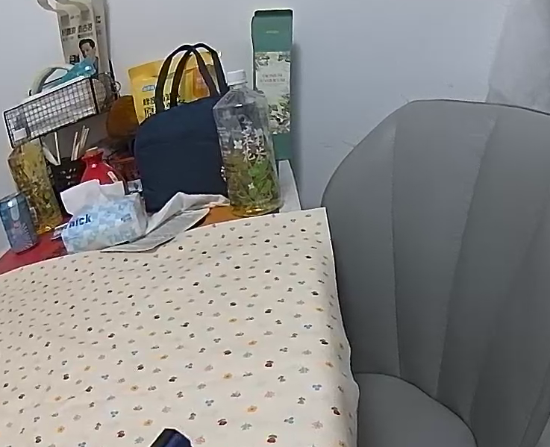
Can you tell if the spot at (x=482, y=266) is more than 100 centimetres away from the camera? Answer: No.
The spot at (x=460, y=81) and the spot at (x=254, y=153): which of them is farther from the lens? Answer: The spot at (x=460, y=81).
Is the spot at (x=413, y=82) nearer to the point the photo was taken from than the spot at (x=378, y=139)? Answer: No.
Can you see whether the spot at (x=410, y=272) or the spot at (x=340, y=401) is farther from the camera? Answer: The spot at (x=410, y=272).
